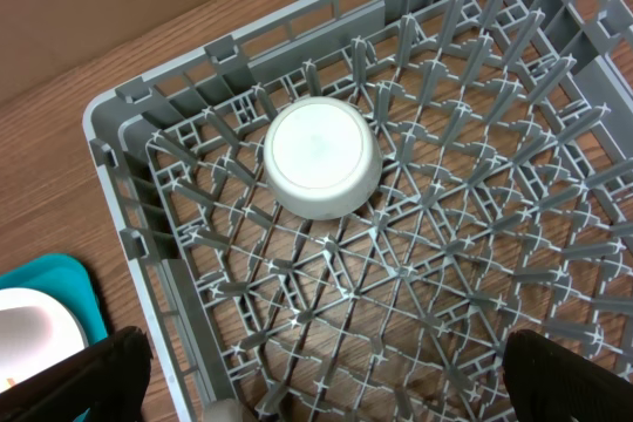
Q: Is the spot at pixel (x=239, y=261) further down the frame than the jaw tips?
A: No
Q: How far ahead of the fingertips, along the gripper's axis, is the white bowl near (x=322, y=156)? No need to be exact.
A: 25 centimetres
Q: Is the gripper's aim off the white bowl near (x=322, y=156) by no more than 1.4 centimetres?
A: No
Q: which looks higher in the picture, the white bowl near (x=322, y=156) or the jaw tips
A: The white bowl near (x=322, y=156)
